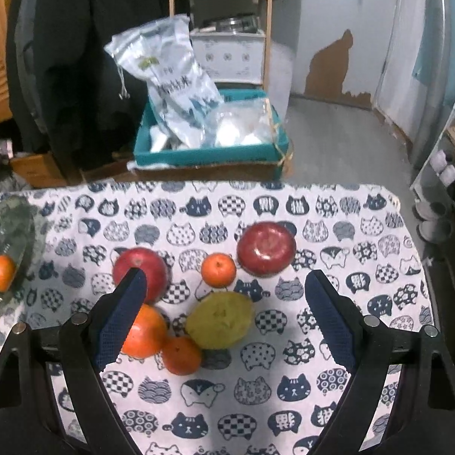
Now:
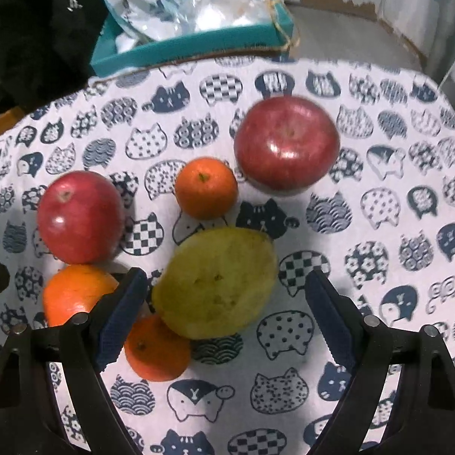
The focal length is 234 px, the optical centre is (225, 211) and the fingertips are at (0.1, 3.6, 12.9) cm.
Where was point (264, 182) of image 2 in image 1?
[251, 270]
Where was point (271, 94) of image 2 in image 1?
[263, 212]
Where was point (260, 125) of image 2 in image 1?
[251, 239]
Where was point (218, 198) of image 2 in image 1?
[225, 277]
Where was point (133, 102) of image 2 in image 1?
[173, 204]
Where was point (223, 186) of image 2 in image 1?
[229, 270]
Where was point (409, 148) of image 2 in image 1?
[354, 246]
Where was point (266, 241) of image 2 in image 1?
[250, 300]
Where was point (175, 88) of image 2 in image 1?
[202, 200]
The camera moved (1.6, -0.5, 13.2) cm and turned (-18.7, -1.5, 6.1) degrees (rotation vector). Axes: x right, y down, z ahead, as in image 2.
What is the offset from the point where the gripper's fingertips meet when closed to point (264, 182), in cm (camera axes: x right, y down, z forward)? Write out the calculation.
Same point in image 1: (251, 270)
Lens distortion: small
Without the rotation = (251, 270) rotated by (18.7, 1.5, -6.1) degrees = (258, 189)
Disparity in y = 189 - 182 = 7 px, too small to triangulate
Estimated depth ≈ 15.2 cm
Right of the camera = (x - centre x) · depth / focal length = (264 - 225) · 15.2 / 234 = 2.5 cm
Down from the camera = (y - centre y) · depth / focal length = (182 - 211) · 15.2 / 234 = -1.9 cm
Offset = (right, down, depth) - fingertips = (2.5, -1.9, 15.2) - (0.1, 3.6, 12.9) = (2.4, -5.5, 2.3) cm
Between the fingers? no
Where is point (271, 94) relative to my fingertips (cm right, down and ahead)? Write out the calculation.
Same point in image 1: (263, 212)
Lens distortion: too large to triangulate
Estimated depth ≈ 19.9 cm
Right of the camera ≈ 4.5 cm
Down from the camera ≈ -11.2 cm
Offset = (right, down, depth) - fingertips = (4.5, -11.2, 19.9) - (0.1, 3.6, 12.9) = (4.4, -14.8, 7.0) cm
Between the fingers? no
